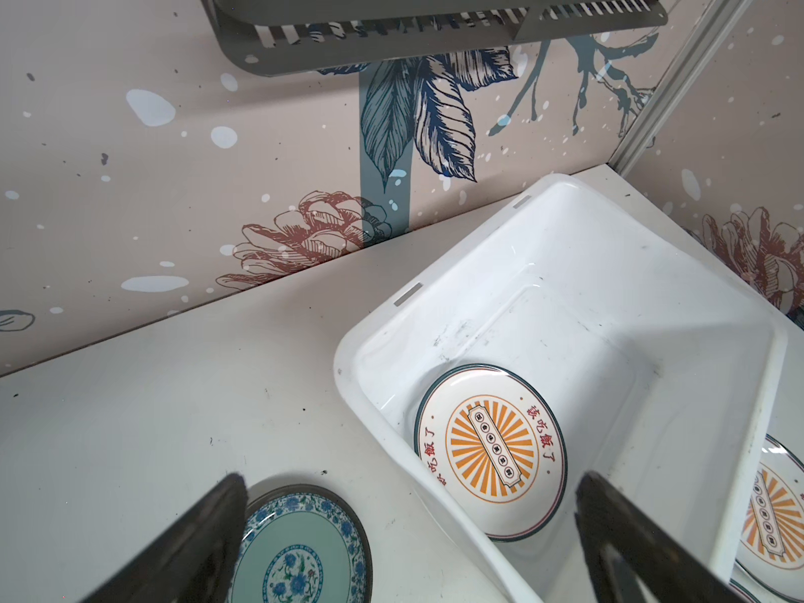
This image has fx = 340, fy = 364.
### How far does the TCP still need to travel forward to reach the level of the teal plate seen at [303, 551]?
The approach depth from the fingertips to the teal plate is about 13.0 centimetres.

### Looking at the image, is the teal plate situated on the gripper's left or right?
To bring the tool in line with the teal plate, nudge it left.

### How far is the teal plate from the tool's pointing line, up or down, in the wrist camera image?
In tool coordinates, the vertical delta from the gripper's pointing axis to the teal plate is 26.9 centimetres down.

